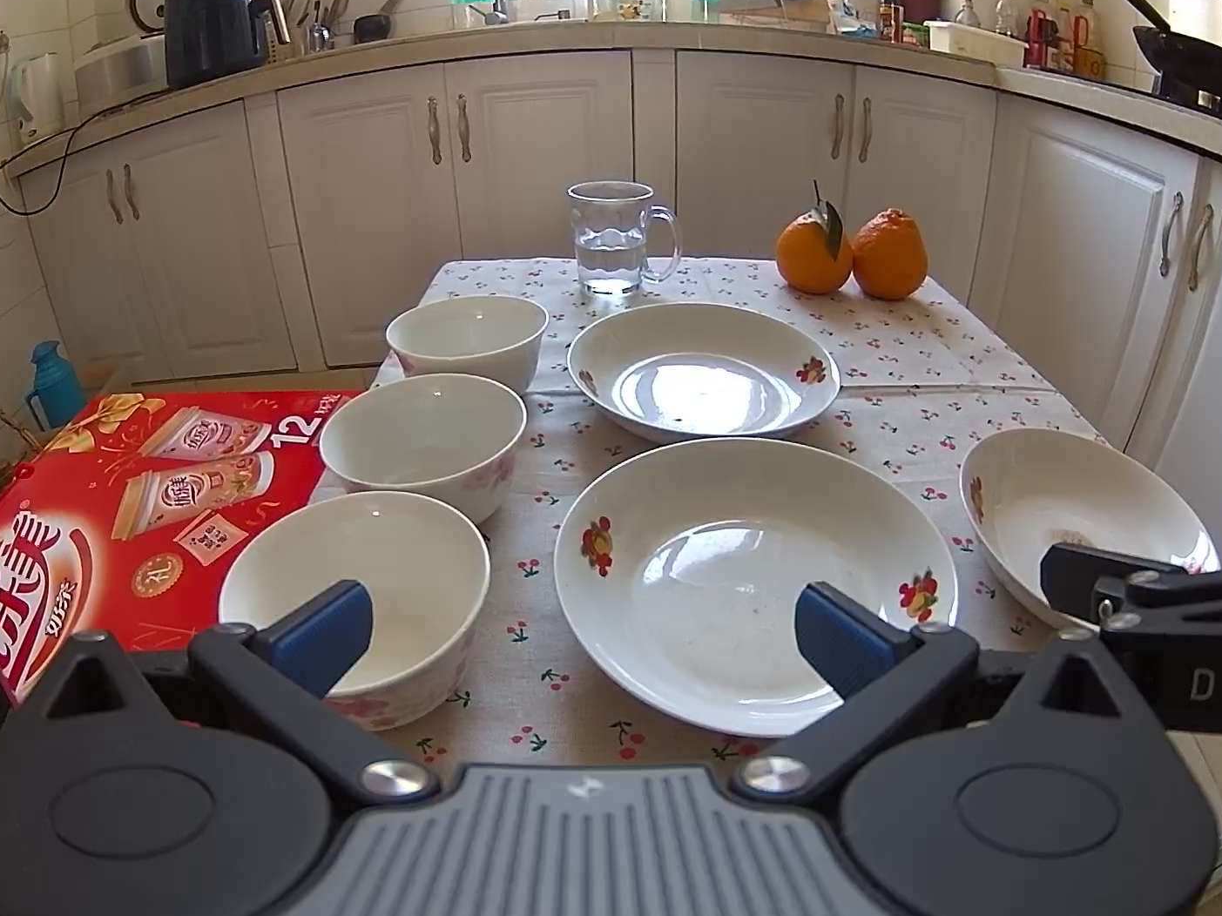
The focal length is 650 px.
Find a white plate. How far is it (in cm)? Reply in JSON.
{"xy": [677, 373], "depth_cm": 46.3}
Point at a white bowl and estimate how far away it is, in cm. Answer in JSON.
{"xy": [435, 435], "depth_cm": 36.5}
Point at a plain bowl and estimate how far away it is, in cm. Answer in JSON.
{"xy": [454, 329], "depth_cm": 45.9}
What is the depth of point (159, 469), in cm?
42.8
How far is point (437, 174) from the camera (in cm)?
123.1
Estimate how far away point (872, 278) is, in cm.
58.8
